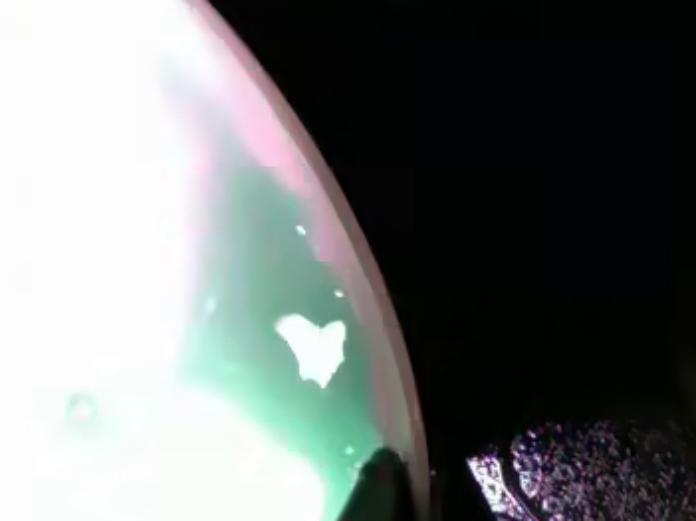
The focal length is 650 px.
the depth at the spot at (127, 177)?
10.3 cm

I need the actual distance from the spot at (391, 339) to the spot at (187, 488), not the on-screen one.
4.7 cm

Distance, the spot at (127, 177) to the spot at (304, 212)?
2.9 cm

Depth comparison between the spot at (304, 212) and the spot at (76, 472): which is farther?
The spot at (76, 472)

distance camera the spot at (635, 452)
9.6 cm

